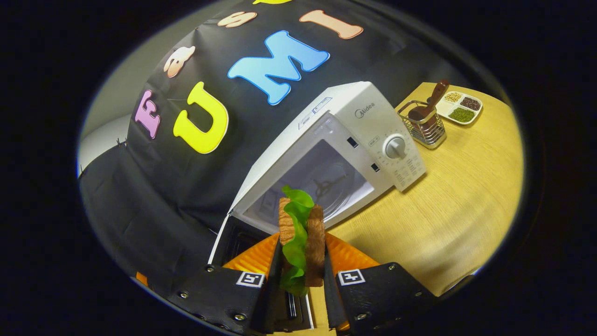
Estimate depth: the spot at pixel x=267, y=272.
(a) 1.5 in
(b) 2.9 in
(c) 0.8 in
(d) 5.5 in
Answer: (b)
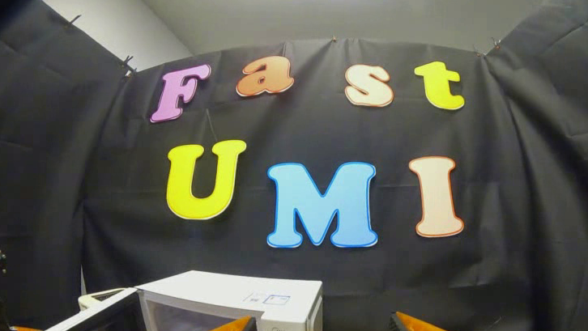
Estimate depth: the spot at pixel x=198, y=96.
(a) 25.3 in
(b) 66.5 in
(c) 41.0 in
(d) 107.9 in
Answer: (c)
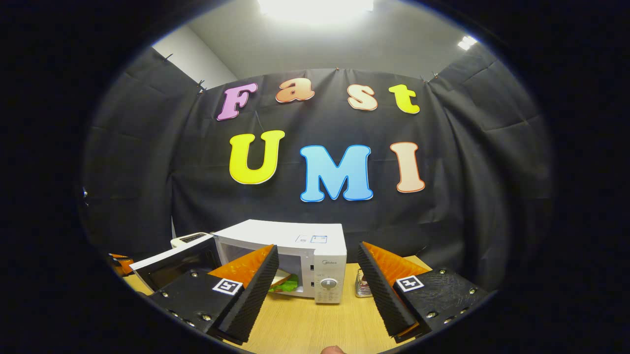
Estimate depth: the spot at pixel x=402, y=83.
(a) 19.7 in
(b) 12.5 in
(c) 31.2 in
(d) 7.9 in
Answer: (c)
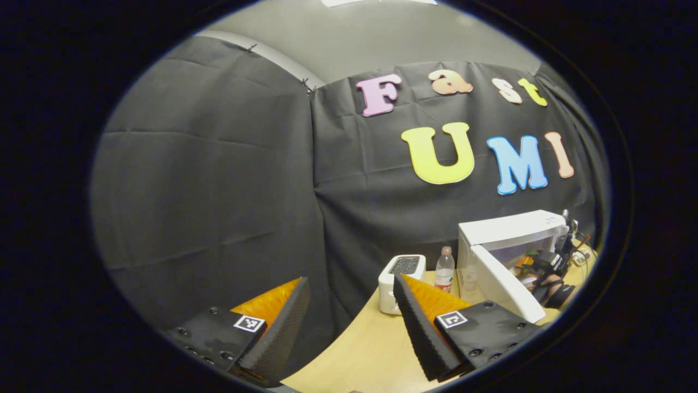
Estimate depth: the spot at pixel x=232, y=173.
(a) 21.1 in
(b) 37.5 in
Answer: (a)
